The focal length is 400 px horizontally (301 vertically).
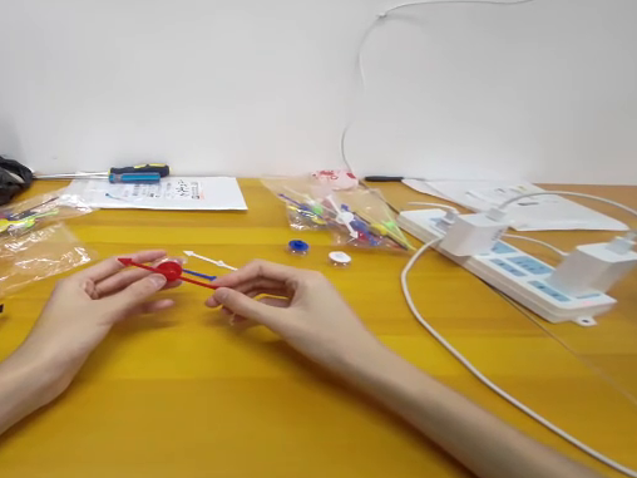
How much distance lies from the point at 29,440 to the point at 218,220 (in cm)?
37.6

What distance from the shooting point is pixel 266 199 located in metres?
0.598

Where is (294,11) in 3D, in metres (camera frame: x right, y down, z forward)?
(-0.020, -0.419, 0.514)

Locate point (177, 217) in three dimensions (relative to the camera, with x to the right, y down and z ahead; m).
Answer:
(-0.191, -0.034, 0.538)

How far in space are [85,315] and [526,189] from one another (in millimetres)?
791

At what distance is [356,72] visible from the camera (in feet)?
1.986

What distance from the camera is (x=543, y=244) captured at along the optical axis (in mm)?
643

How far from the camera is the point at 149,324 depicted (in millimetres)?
357

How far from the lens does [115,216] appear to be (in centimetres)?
49.9

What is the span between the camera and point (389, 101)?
0.664 metres

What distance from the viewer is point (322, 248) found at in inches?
21.21

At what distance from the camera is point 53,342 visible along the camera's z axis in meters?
0.248

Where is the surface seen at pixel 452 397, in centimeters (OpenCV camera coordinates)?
(7.0, 12.3, 31.9)

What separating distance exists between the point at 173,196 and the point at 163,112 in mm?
184

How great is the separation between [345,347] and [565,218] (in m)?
0.576

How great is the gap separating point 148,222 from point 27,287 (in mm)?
208

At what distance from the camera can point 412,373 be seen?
326 mm
